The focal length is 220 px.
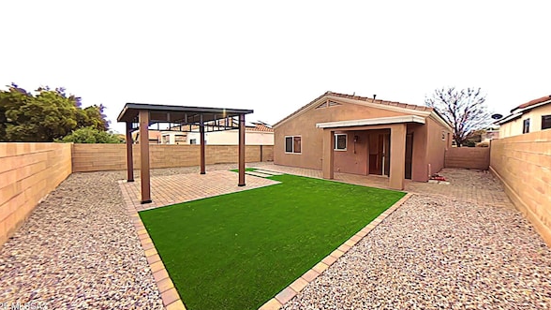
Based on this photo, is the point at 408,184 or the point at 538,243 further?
the point at 408,184

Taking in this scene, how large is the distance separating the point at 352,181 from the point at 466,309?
7473 mm

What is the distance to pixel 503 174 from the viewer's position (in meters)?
8.14

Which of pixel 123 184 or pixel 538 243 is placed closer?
pixel 538 243

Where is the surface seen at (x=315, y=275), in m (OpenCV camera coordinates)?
(0.50, 1.49, 2.68)

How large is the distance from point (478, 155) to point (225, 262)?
18192mm

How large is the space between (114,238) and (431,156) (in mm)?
12202

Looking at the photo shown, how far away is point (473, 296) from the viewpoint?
7.48ft

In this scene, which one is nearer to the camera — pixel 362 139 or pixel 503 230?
pixel 503 230

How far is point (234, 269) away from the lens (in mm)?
2840

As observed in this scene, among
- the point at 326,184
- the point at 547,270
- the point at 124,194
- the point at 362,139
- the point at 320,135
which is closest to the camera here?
the point at 547,270

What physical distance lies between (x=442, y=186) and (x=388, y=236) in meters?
6.25

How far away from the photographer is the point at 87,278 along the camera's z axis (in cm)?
263

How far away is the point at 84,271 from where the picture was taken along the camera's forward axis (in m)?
2.79

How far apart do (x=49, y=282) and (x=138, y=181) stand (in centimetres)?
786

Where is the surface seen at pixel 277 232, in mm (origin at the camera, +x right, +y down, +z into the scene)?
(53, 1453, 4059)

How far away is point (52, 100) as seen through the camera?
14598 millimetres

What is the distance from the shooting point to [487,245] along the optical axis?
3.47m

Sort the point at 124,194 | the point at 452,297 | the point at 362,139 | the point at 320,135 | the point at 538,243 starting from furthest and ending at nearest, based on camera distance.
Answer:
the point at 320,135
the point at 362,139
the point at 124,194
the point at 538,243
the point at 452,297

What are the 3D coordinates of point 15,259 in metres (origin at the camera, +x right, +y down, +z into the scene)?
(-3.55, 1.43, 3.04)

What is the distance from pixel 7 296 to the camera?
229 cm

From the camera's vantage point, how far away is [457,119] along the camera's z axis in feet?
79.1

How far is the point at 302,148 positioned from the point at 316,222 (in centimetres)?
981
